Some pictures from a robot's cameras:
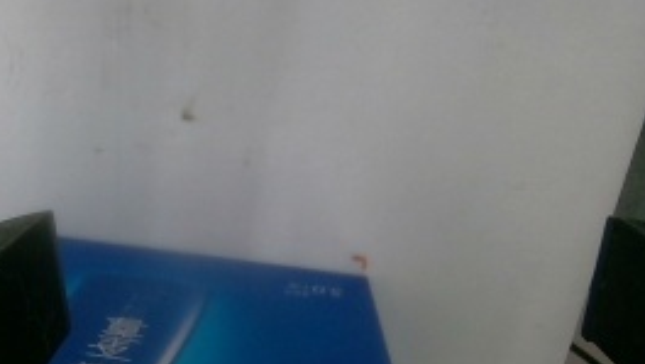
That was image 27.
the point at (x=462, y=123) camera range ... 31.1 cm
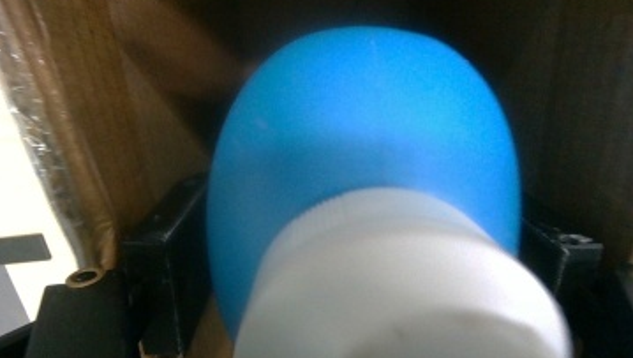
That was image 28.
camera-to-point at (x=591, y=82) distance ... 7.2 cm
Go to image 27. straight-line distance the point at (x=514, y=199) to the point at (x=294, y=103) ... 14.1 cm
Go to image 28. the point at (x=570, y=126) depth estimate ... 7.4 cm
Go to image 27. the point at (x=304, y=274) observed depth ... 31.7 cm
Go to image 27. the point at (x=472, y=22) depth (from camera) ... 29.7 cm
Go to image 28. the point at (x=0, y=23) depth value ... 4.9 cm
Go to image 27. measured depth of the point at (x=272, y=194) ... 31.5 cm
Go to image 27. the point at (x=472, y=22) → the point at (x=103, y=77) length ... 20.4 cm
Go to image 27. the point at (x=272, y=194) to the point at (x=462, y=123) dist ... 11.6 cm
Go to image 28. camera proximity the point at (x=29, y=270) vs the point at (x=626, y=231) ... the point at (x=626, y=231)
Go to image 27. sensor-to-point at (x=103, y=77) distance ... 29.2 cm
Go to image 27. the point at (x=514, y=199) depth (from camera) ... 32.5 cm
